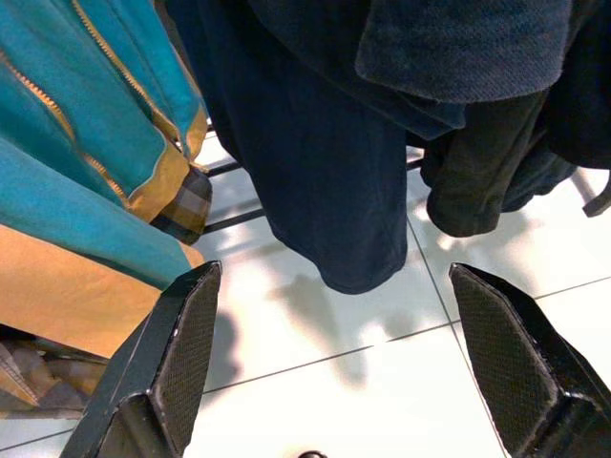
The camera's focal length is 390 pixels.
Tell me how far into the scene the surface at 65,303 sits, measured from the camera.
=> 26 cm or so.
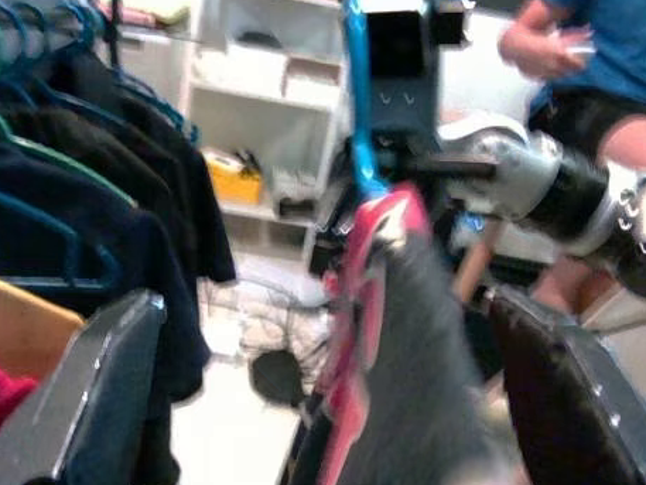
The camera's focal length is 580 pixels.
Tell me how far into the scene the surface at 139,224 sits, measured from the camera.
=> 44 cm or so.
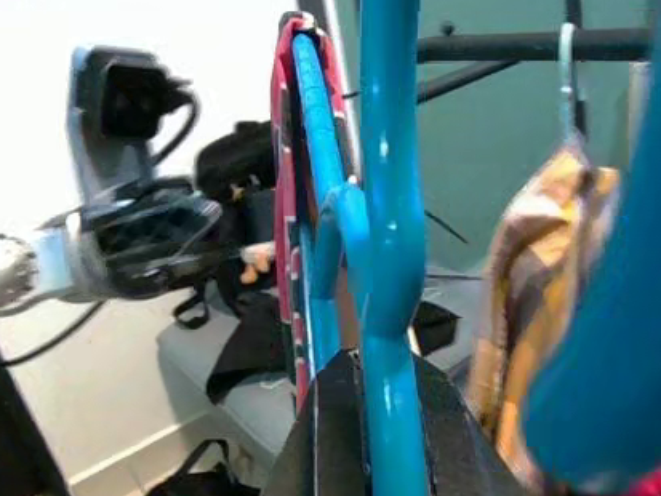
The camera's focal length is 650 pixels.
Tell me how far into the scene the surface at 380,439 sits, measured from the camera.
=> 7 cm or so.
